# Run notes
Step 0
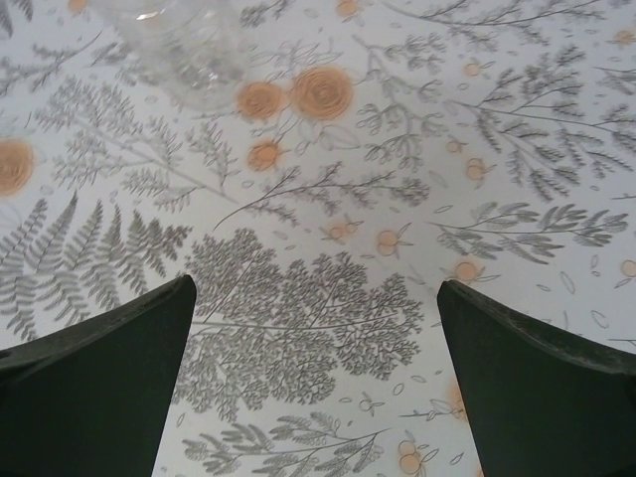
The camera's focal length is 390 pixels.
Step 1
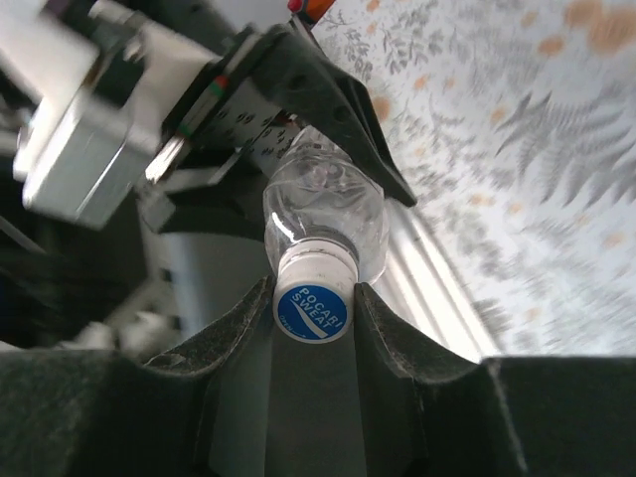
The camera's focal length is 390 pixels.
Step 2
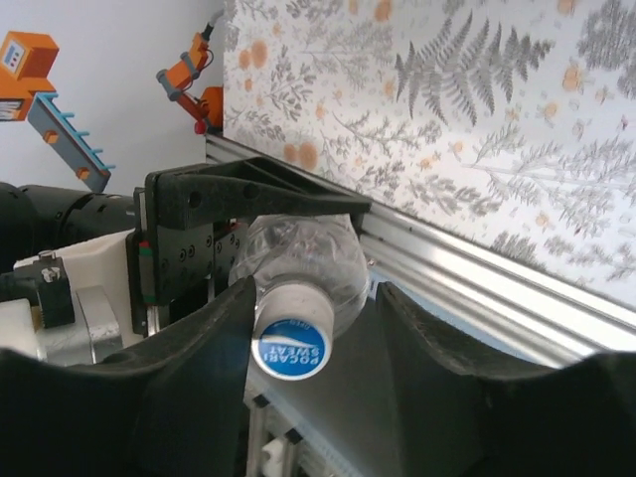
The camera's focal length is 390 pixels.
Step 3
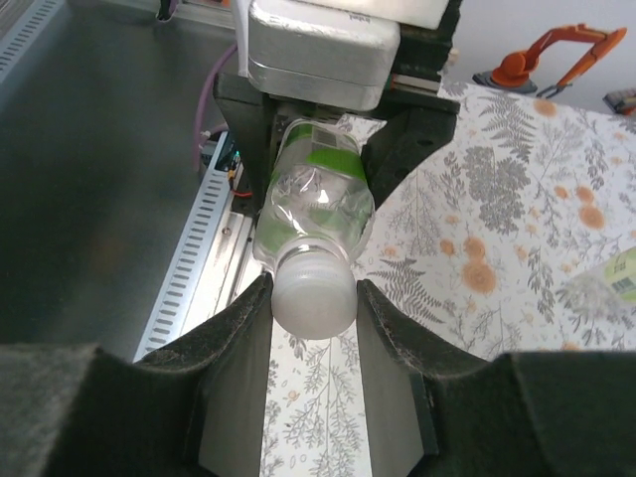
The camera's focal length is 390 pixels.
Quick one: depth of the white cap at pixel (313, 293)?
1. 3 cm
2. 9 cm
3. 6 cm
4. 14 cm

4. 14 cm

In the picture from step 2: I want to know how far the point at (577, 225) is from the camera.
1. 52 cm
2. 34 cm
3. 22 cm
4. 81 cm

2. 34 cm

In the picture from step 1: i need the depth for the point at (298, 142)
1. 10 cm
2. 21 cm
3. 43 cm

2. 21 cm

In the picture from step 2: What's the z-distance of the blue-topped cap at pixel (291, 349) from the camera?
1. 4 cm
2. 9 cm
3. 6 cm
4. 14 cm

4. 14 cm

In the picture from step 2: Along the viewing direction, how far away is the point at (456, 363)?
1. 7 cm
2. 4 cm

1. 7 cm

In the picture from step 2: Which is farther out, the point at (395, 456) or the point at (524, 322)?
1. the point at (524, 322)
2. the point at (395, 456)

2. the point at (395, 456)

